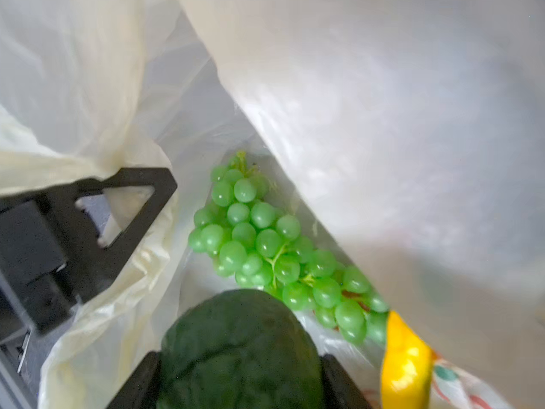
Are the camera and the point at 269,246 separated by more than 10 centimetres? (Y/N) Y.
How much distance separates the camera from the point at 324,267? 20.4 centimetres.
Please compute the straight-line distance between the point at 135,245 and the point at 269,246. 9.2 centimetres.
Please report the distance between the lens and the point at 263,312. 8.3 centimetres.
Which one is less deep in the scene, the point at 73,239 or the point at 260,309? The point at 260,309.
Please estimate how far the point at 73,239 lies from the point at 260,309. 8.3 centimetres.
